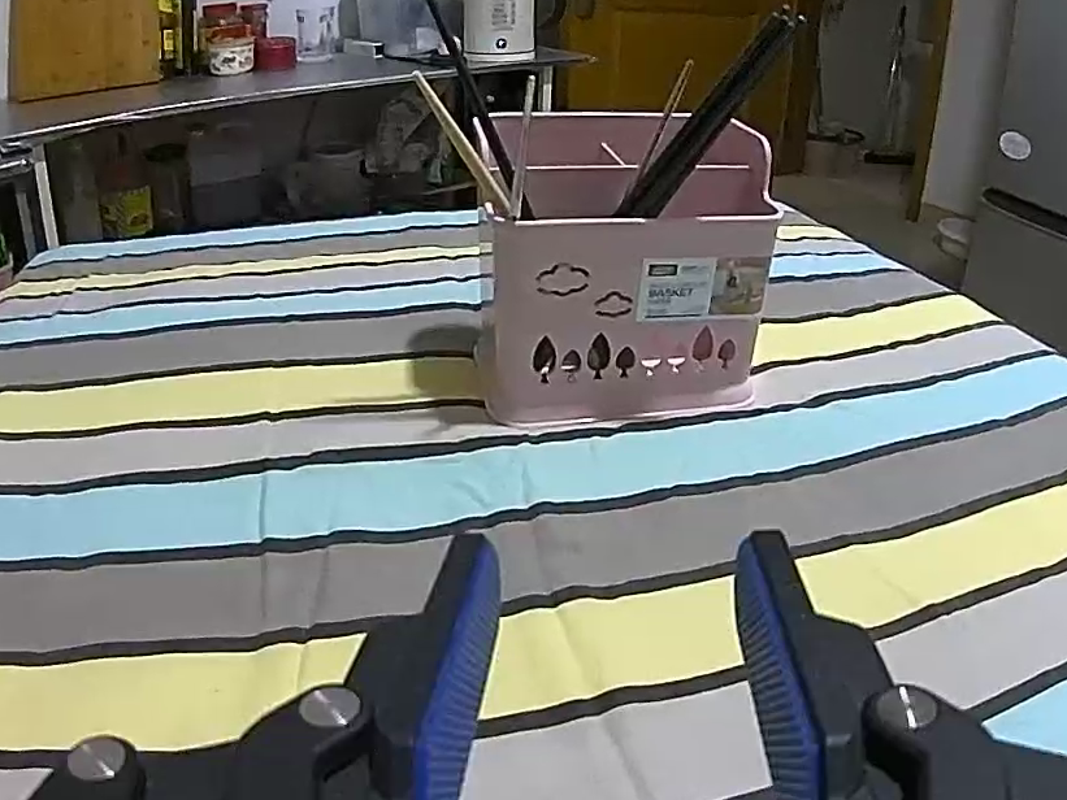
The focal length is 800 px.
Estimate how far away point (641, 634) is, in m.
0.284
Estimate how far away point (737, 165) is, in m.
0.431
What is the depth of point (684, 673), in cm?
26.8
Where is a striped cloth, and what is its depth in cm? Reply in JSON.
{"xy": [157, 490], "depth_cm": 32.4}
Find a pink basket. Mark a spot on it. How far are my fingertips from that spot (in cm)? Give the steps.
Where the fingertips would meet: pixel (611, 556), depth ≈ 13.1 cm
Pink basket: pixel (612, 314), depth ≈ 39.3 cm
Ahead = object depth - fingertip depth = 39.3 - 13.1 = 26.2 cm
Right of the fingertips ≈ 0.0 cm
Down from the fingertips ≈ -5.1 cm
Distance = sqrt(ahead^2 + right^2 + down^2) = sqrt(26.2^2 + 0.0^2 + (-5.1)^2) = 26.7 cm
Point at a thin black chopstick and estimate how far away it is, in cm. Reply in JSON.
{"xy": [671, 168], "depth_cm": 36.0}
